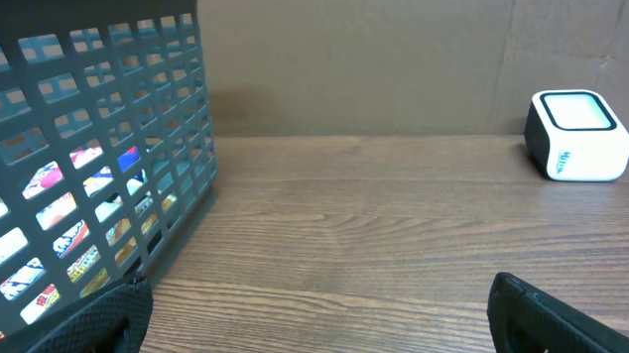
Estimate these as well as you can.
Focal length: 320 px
### Depth estimate for pixel <27, 24>, please. Use mm. Leave out the unit.
173

### How far is pixel <67, 36> from me, looking through this camera, in mm? Leave out the unit.
194

### Quick one: pixel <403, 189> nearer the lens than pixel <33, 37>?
no

### In terms of distance to the camera, which is greater: pixel <500, 163> or pixel <299, 114>?
pixel <299, 114>

### Need depth of pixel <531, 260> from the camera. Use mm. Leave out the unit.
321

### how far is pixel <531, 260> from pixel <500, 163> in real life
Use mm. Leave out the unit.
212

